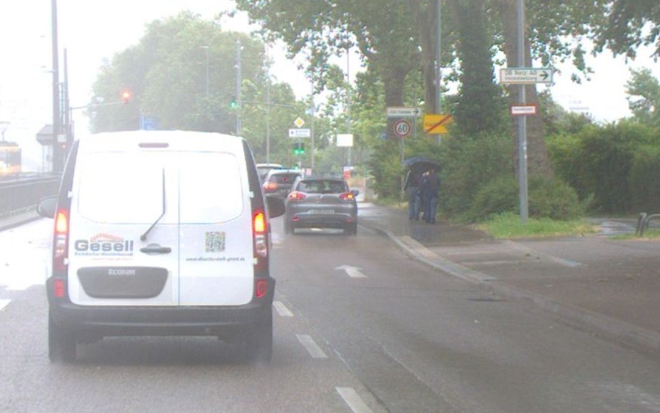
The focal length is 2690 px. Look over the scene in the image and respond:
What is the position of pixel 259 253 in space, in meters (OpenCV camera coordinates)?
(-0.52, 0.34, 19.75)

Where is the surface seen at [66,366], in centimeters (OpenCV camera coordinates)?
(-197, 118, 2005)

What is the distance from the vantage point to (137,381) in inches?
749

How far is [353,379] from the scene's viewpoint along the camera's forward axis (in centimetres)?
1925

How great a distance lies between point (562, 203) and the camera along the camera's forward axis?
63622 millimetres

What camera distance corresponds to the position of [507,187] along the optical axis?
65557mm

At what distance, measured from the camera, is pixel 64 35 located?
773 inches

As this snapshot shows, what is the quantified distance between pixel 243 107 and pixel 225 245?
3.32 feet

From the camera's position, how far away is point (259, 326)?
19.7 metres

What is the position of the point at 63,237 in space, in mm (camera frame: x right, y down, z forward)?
(-1963, 227, 19759)

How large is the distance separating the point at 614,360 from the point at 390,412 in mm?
5478

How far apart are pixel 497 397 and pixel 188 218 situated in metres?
2.91

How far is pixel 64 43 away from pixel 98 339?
221 cm

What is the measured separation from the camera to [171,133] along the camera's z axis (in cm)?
1985

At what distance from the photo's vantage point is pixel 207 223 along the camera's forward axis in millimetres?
19713

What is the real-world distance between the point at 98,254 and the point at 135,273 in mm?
328

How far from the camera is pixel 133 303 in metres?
19.7
